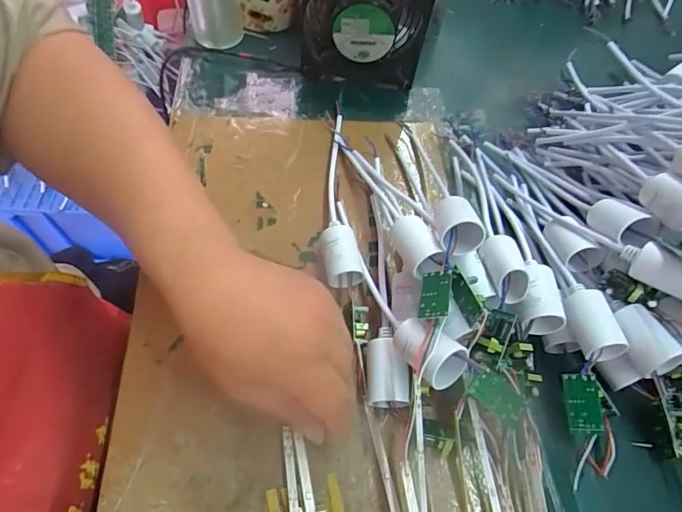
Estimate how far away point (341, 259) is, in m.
0.339
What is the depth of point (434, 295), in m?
0.287
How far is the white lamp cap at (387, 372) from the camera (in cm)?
31.2
